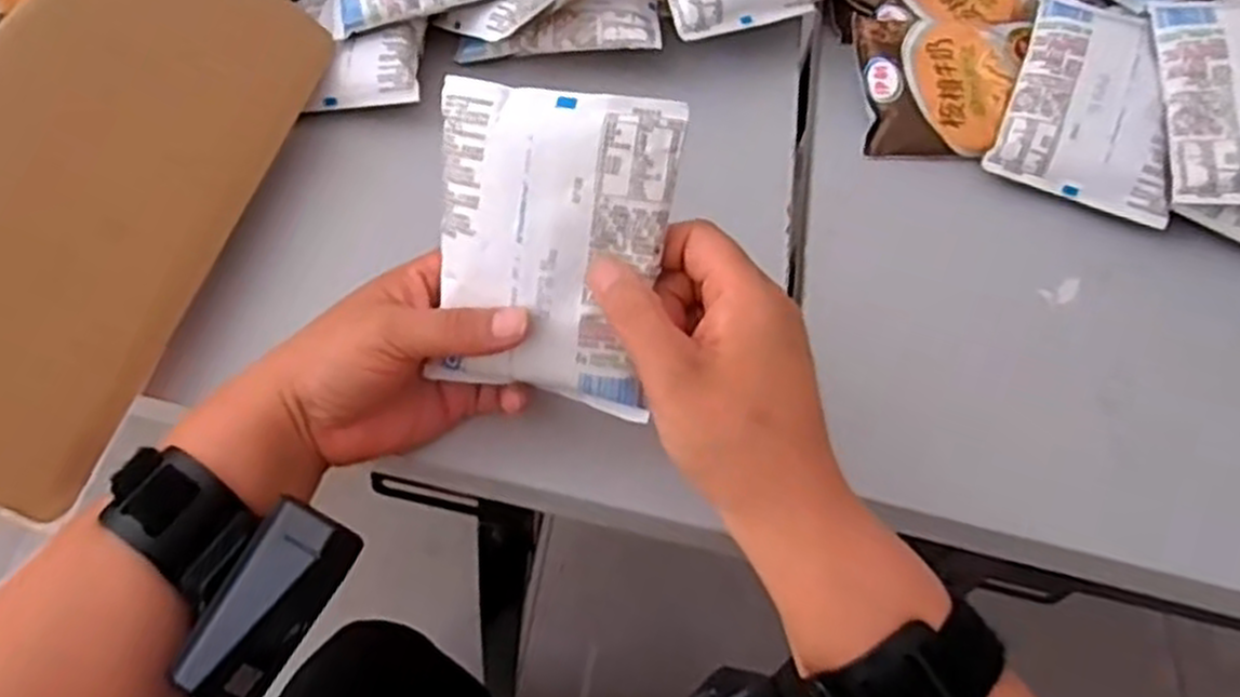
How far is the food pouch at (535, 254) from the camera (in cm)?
35.1
